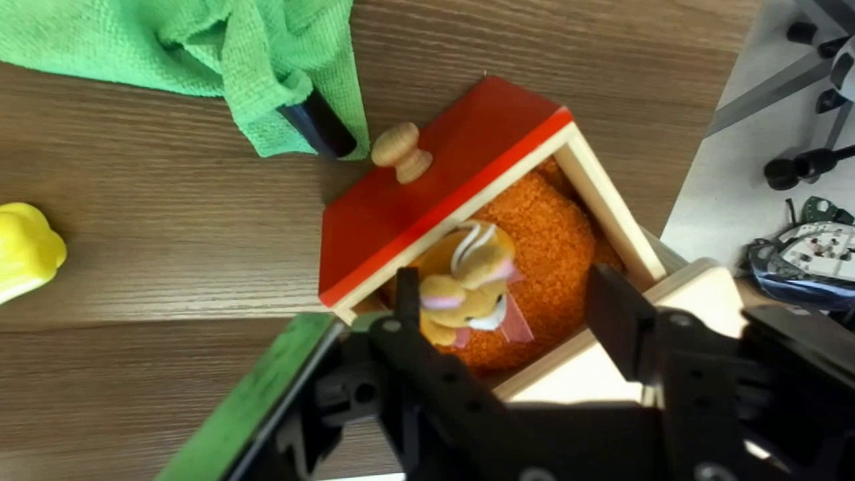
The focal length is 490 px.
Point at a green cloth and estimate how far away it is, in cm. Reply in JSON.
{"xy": [248, 51], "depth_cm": 18.0}
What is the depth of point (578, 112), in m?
0.276
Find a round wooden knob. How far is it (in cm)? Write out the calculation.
Location: (396, 152)
Edge pixels: (387, 130), (413, 180)
Size in pixels = sqrt((413 - 387)^2 + (180 - 130)^2) = 56 px
Actual size: about 2.4 cm
Depth = focal length * actual size / size in pixels = 490 * 2.4 / 56 = 21.0 cm
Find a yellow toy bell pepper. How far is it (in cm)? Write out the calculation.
Location: (31, 242)
Edge pixels: (33, 207), (33, 288)
Size in pixels = 288 - 207 = 81 px
Actual size: about 3.9 cm
Depth = focal length * actual size / size in pixels = 490 * 3.9 / 81 = 23.6 cm
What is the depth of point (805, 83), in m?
0.969
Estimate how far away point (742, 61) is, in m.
1.086
